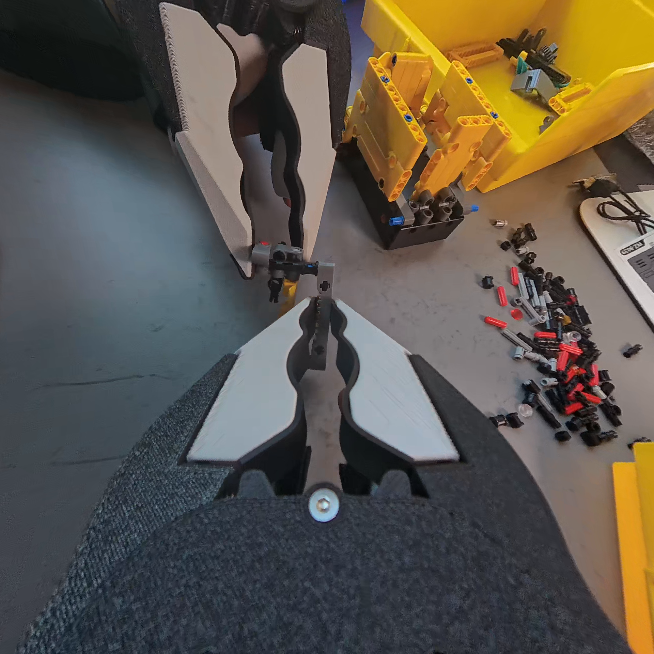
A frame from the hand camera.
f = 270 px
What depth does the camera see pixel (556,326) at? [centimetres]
About 21.1 cm.

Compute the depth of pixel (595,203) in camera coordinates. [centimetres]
About 27.7 cm.

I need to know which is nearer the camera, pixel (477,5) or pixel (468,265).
Pixel (468,265).

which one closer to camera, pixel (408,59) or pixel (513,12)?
Pixel (408,59).

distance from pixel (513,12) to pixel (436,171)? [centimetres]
About 36.2 cm.

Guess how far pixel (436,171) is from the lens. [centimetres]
About 16.9 cm.

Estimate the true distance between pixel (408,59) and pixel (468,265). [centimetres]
About 14.3 cm.

